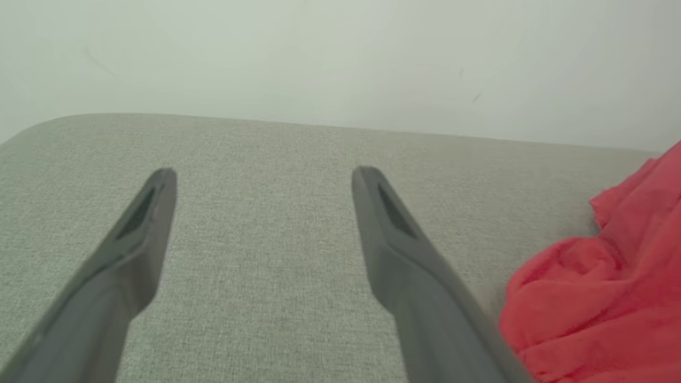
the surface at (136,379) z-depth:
207mm
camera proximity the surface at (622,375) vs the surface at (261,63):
the surface at (622,375)
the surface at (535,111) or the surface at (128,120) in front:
the surface at (128,120)
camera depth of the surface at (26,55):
573mm
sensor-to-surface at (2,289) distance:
232mm
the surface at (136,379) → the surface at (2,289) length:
112mm
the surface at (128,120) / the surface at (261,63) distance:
242mm
